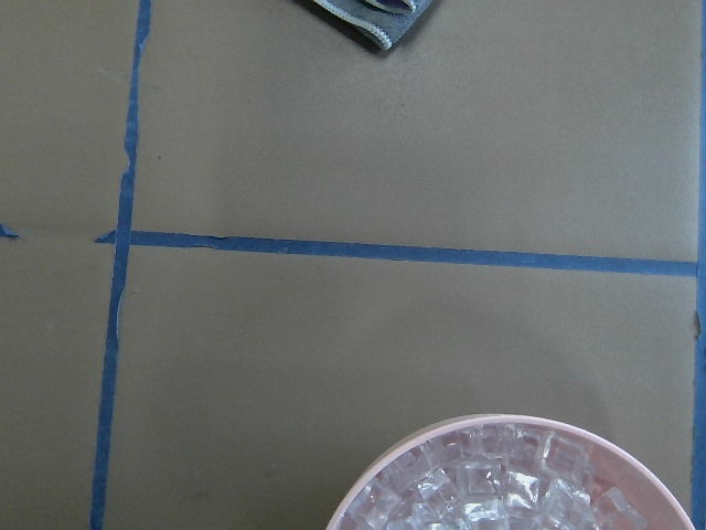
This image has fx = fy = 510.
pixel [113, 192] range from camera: 14.1 in
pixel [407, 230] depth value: 14.0 in
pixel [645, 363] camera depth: 13.7 in
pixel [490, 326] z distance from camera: 13.8 in
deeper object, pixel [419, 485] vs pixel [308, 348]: pixel [308, 348]
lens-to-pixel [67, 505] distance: 13.6 in
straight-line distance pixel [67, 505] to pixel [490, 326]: 12.3 in
